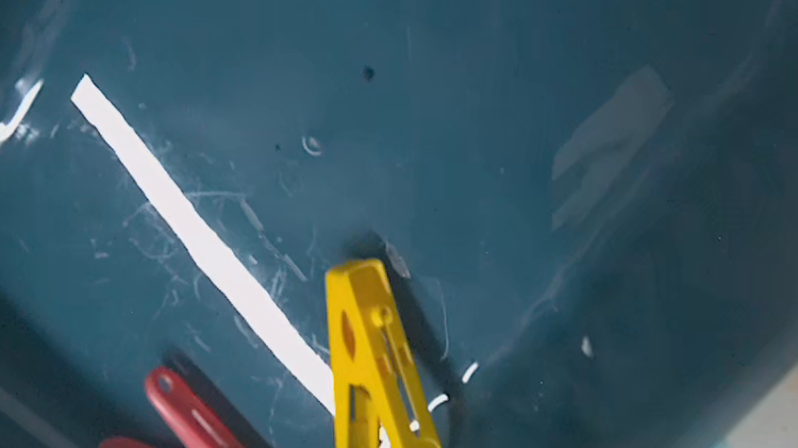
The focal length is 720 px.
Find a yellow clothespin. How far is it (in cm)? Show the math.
Position in the image: (379, 394)
Edge pixels: (336, 400), (418, 373)
Apparent size = √((418 − 336)² + (400 − 373)²) = 86 px
True size ≈ 2.3 cm
Distance = focal length × true size ÷ apparent size = 720 × 2.3 ÷ 86 = 19.3 cm
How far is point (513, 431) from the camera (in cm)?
17.1
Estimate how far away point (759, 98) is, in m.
0.152
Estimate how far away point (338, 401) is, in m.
0.189
